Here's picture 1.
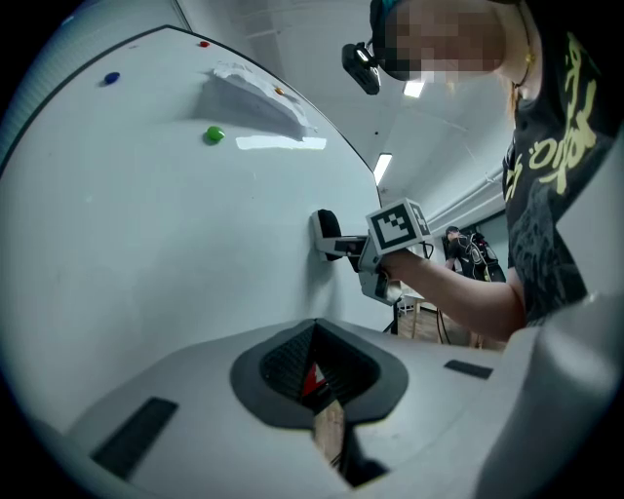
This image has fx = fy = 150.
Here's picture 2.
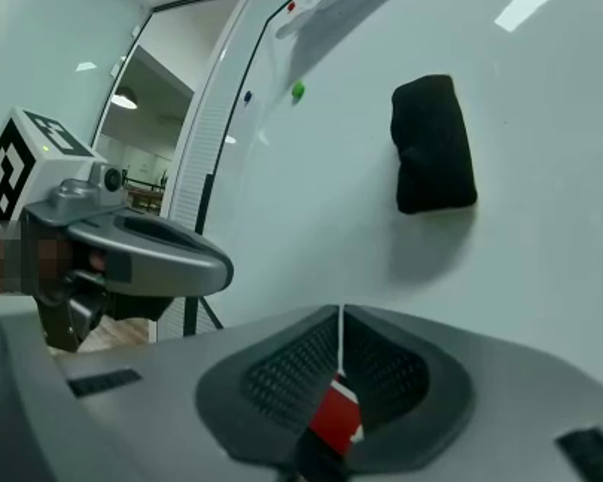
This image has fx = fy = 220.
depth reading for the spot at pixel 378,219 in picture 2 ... 7.8 in.
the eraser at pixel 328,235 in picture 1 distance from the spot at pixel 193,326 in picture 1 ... 10.4 in.
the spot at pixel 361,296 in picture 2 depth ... 8.0 in.
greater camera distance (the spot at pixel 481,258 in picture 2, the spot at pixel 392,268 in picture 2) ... The spot at pixel 392,268 in picture 2.
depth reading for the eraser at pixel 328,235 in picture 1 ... 11.7 in.
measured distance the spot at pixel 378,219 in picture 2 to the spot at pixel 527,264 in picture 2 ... 4.9 in.
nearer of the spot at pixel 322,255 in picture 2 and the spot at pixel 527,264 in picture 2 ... The spot at pixel 527,264 in picture 2.
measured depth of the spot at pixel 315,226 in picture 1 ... 12.0 in.
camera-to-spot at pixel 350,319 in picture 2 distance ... 3.9 in.
